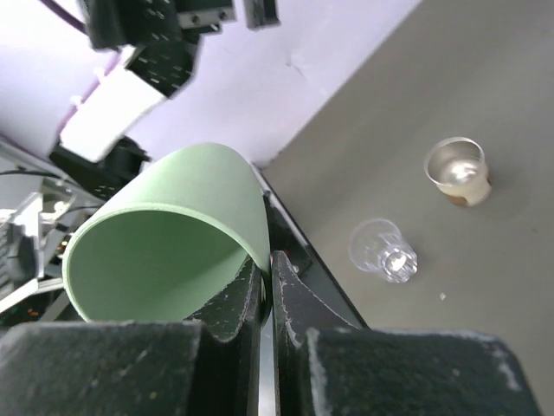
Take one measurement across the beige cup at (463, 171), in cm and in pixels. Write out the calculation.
Actual span ≈ 10.7 cm
Endpoints: (437, 144), (487, 196)
Apparent span = sqrt((487 - 437)^2 + (196 - 144)^2) = 72 px
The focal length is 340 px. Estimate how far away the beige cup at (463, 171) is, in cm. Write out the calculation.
Depth = focal length * actual span / apparent span = 340 * 10.7 / 72 = 50.5 cm
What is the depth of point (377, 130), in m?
0.711
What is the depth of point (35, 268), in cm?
54.7
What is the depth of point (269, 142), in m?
0.951
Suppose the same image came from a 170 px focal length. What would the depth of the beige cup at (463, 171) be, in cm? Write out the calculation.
Depth = focal length * actual span / apparent span = 170 * 10.7 / 72 = 25.3 cm
